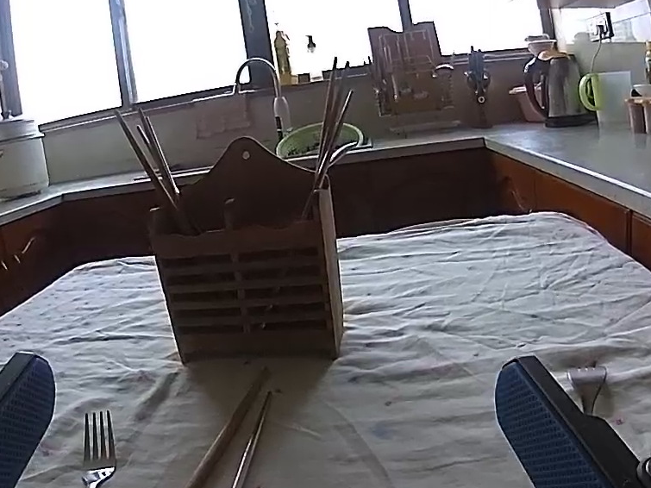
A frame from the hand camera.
To slide the wooden chopstick near (215, 453) until it touches the metal fork near (99, 446), which way, left or right, must the wooden chopstick near (215, 453) be pushed as seen in the image?
[1] right
[2] left
[2]
From which side of the photo should a sideways-moving cover start so that the wooden chopstick near (215, 453) stays visible longer than the metal fork near (99, 446), right or left?
[1] left
[2] right
[1]
